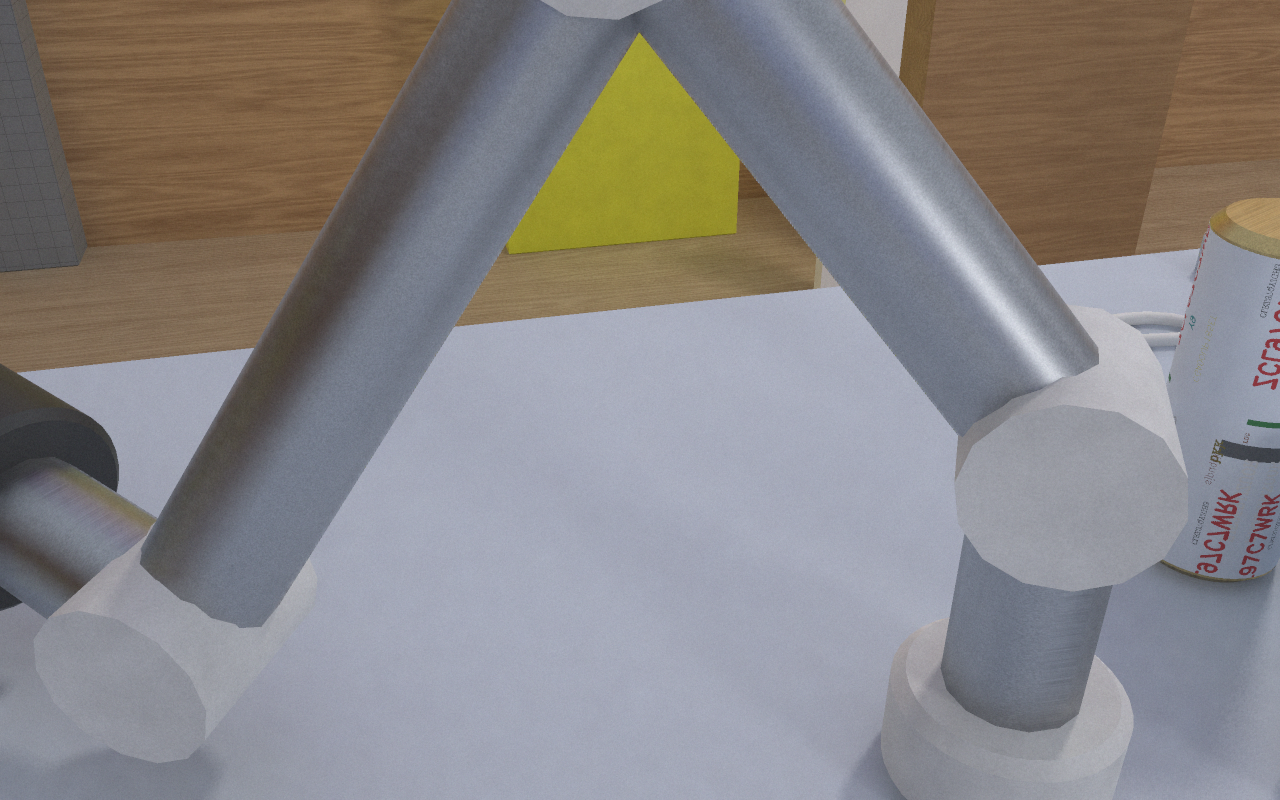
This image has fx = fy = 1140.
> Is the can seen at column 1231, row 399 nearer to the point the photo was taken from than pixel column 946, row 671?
no
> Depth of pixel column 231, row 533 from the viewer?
Pixel column 231, row 533 sits 291mm from the camera.
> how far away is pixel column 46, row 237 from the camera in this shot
From where the picture was taken, pixel column 46, row 237 is about 2526mm away.
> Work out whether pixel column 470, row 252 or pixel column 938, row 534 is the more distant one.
Comparing pixel column 938, row 534 and pixel column 470, row 252, the more distant object is pixel column 938, row 534.
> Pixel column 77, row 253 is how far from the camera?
From the viewpoint of this photo, pixel column 77, row 253 is 2568mm away.
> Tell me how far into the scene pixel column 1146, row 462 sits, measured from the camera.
Along the camera's viewing axis, pixel column 1146, row 462 is 257mm out.
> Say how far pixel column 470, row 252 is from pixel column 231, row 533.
The vector from pixel column 470, row 252 to pixel column 231, row 533 has a length of 96mm.
